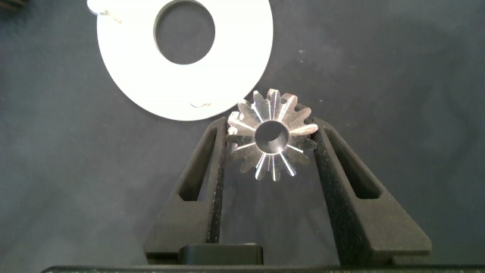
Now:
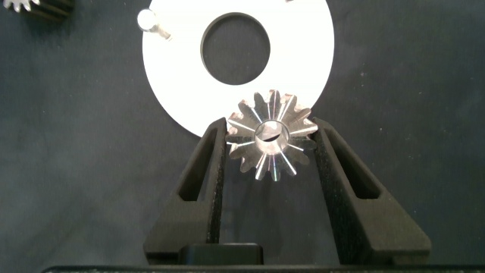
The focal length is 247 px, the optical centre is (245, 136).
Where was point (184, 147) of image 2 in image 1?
[142, 126]
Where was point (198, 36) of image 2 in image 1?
[151, 20]
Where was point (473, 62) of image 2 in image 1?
[393, 38]
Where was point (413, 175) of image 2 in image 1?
[352, 141]
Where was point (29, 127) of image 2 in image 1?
out of view
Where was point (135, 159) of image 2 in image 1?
[96, 140]
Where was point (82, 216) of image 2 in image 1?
[47, 199]
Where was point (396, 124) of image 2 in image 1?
[333, 95]
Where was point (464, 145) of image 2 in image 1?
[392, 111]
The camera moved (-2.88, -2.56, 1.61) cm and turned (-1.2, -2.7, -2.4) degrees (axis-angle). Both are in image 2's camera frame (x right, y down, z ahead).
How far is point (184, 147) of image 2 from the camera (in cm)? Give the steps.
In image 1: (142, 126)
Lens distortion: small
Corrected for the turn = (142, 126) rotated by (1.2, 2.7, 2.4) degrees = (156, 117)
Parallax in y = 117 − 147 = -30 px
Pixels from centre = 117 − 136 = -19 px
Depth = (focal length × move down − pixels from centre × move ahead) / parallax = (247 × (-2.56) − (-19) × 1.61) / (-30) = (-632.32 − (-30.59)) / (-30) = -601.73 / (-30) = 20.1 cm
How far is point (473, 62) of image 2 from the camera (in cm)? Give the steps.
In image 1: (393, 38)
Lens distortion: small
Corrected for the turn = (393, 38) rotated by (1.2, 2.7, 2.4) degrees = (415, 36)
Parallax in x = 415 − 473 = -58 px
Pixels from centre = 415 − 245 = 170 px
Depth = (focal length × move right − pixels from centre × move ahead) / parallax = (247 × (-2.88) − 170 × 1.61) / (-58) = (-711.36 − 273.7) / (-58) = -985.06 / (-58) = 17.0 cm
